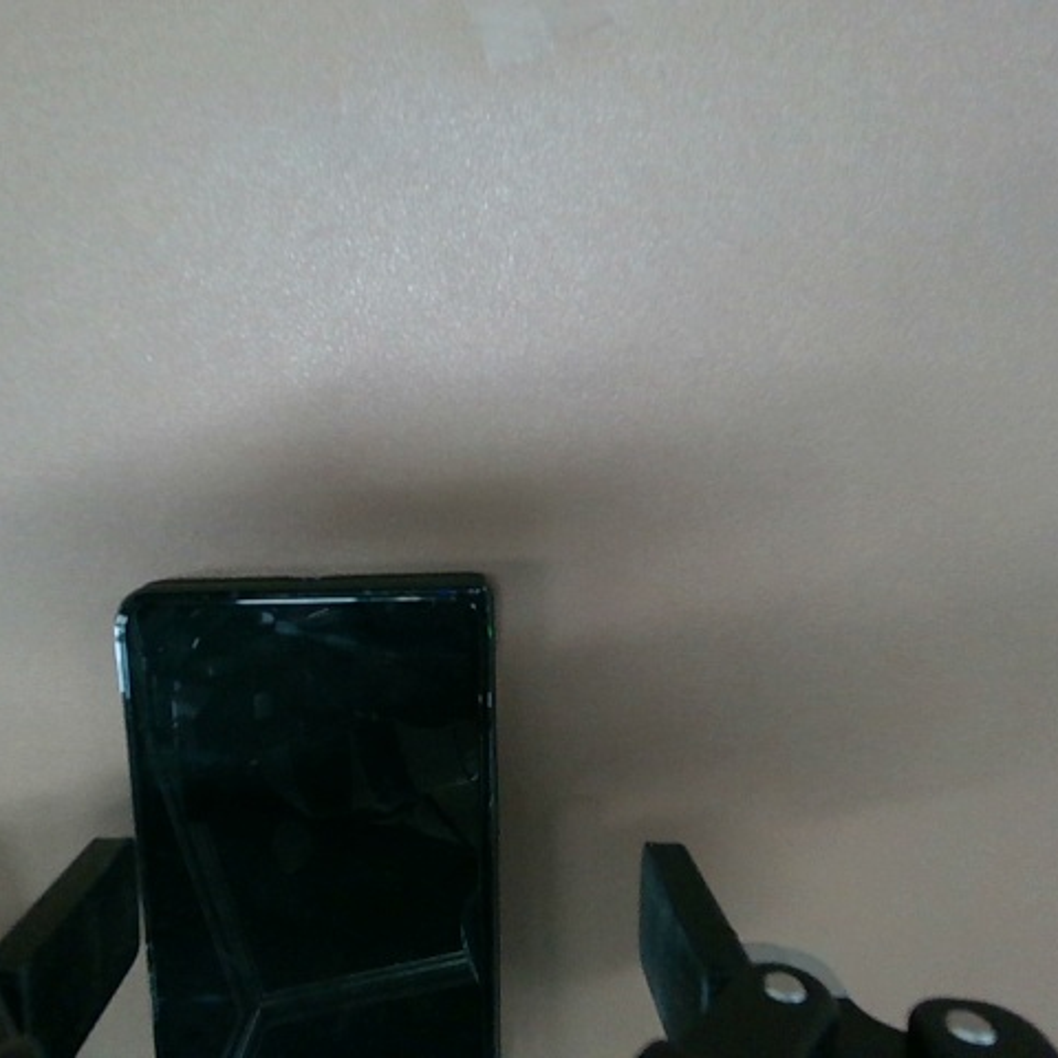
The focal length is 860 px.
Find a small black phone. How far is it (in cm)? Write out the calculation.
Position in the image: (309, 717)
Endpoints: (135, 819), (494, 815)
Span in pixels = √((494 - 135)² + (819 - 815)²) = 359 px
True span ≈ 6.5 cm
Distance from the camera = focal length · true span / span in pixels = 860 · 6.5 / 359 = 15.6 cm
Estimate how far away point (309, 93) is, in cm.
15.1
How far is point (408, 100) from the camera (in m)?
0.152
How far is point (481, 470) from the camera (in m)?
0.165
